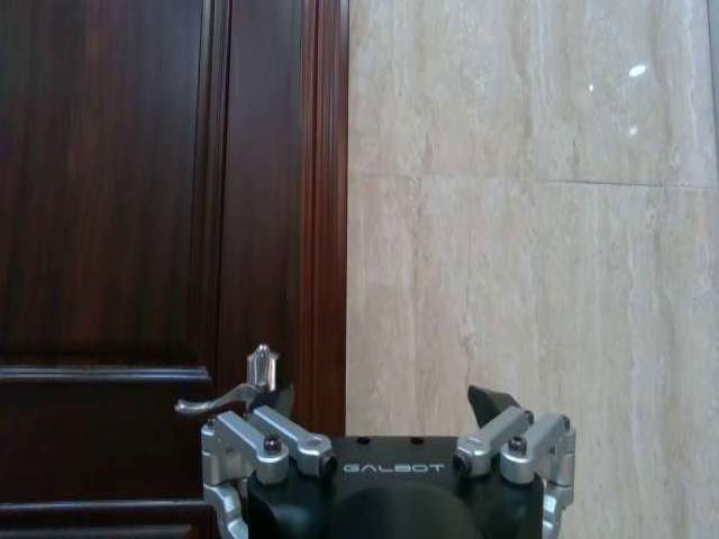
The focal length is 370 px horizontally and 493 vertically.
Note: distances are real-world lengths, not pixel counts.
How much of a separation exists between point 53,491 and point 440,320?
55.8cm

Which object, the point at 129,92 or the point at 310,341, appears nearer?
the point at 310,341

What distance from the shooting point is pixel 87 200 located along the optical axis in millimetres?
539

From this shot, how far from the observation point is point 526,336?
45.9cm

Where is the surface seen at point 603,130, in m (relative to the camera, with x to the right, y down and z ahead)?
(0.329, -0.147, 0.491)

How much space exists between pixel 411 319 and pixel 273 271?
0.724 ft

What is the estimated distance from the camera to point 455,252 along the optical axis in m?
0.463

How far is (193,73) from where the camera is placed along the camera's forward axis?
22.31 inches

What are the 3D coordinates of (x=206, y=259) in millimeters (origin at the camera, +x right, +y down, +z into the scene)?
(-235, -17, 543)

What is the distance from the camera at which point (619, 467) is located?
450 millimetres

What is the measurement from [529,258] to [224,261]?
1.410 feet

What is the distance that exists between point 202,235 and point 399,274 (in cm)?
30.4

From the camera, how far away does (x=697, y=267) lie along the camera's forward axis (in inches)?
18.93

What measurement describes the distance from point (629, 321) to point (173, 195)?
2.145ft

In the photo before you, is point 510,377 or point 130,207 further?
point 130,207

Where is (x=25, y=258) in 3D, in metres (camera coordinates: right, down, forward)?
(-0.494, -0.017, 0.527)

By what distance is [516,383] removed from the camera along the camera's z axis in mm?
452

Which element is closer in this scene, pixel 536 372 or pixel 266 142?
pixel 536 372

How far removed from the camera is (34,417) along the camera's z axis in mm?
504

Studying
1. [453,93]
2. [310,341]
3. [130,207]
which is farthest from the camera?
[130,207]

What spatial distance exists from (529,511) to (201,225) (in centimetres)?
53.6

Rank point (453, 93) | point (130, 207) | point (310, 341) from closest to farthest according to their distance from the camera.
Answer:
point (310, 341), point (453, 93), point (130, 207)

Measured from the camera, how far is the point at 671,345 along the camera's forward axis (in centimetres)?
46.9
